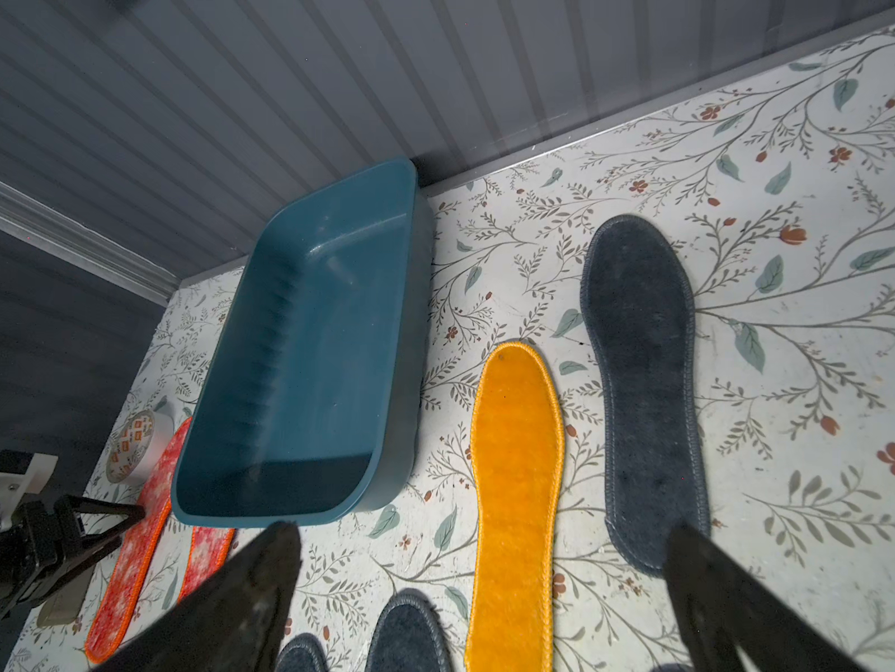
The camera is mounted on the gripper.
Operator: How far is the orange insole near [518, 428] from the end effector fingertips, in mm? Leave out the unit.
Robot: 210
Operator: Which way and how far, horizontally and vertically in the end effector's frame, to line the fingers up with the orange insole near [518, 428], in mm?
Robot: 25 to the right / 113 down
